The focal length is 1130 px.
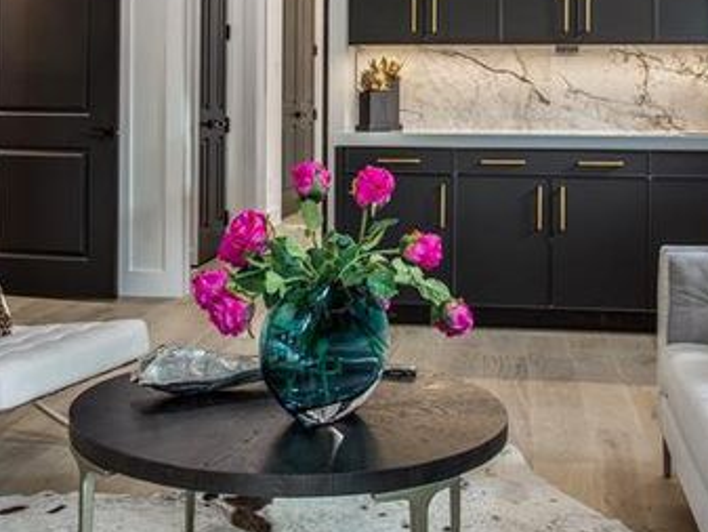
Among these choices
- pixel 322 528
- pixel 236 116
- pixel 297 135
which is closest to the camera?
pixel 322 528

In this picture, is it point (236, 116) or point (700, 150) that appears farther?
point (236, 116)

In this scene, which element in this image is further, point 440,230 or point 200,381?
point 440,230

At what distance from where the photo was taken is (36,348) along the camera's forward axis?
3.30 m

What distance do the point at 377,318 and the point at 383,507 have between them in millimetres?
967

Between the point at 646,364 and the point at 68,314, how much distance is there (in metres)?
2.75

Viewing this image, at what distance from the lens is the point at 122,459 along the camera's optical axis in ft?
7.00

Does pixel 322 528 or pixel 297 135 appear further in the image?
pixel 297 135

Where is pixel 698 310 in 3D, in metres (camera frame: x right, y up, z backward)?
(0.98, -0.12, -3.29)

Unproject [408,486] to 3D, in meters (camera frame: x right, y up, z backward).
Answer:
(0.10, -0.39, -2.11)

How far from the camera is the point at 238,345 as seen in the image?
503 centimetres

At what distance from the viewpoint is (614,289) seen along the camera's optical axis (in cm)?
538

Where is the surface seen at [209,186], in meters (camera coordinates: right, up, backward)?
(-0.87, 0.48, -6.71)

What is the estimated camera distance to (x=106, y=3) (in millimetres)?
5888

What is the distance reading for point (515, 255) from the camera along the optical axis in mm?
5413

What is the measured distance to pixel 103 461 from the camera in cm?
217

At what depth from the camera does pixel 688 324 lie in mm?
3299

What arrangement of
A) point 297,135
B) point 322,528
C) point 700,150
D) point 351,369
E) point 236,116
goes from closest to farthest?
1. point 351,369
2. point 322,528
3. point 700,150
4. point 236,116
5. point 297,135

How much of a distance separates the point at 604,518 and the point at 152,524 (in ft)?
3.80

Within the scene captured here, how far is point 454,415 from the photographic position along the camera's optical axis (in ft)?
8.00

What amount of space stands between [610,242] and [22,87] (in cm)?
318

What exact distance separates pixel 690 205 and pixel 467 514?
271cm

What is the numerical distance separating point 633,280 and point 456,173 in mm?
954
